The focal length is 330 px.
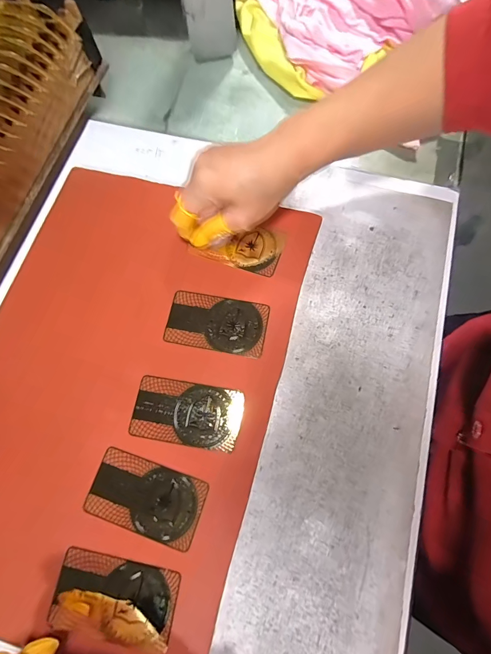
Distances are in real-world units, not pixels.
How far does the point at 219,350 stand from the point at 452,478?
244 millimetres

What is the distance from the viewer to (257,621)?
23.1cm

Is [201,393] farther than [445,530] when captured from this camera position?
No

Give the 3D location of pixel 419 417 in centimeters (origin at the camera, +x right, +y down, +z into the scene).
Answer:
(13.8, 7.2, 26.5)

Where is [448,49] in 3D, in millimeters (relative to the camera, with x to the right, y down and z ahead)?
(133, -183, 219)

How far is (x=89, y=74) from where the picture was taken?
36.6 centimetres

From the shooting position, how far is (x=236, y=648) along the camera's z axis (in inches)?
8.97

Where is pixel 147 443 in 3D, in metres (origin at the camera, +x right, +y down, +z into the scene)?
(-0.077, 0.091, 0.262)

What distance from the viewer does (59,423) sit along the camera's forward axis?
0.927 ft

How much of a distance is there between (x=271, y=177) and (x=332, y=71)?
19.2cm

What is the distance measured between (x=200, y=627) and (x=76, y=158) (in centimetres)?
43.2

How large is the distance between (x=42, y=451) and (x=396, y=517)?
11.27 inches

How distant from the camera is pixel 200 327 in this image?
0.952 ft

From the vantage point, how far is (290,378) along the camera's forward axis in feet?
0.921

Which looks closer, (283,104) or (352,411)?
(352,411)

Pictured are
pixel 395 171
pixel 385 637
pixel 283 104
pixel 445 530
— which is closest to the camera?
pixel 385 637

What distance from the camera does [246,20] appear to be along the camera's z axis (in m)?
0.398

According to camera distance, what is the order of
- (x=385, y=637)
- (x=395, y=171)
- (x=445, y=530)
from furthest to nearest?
(x=395, y=171) > (x=445, y=530) > (x=385, y=637)

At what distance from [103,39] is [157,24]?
0.075m

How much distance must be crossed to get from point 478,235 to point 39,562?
1.434 m

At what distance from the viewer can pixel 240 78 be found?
1.293 feet

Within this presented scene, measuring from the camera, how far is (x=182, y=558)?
0.777ft
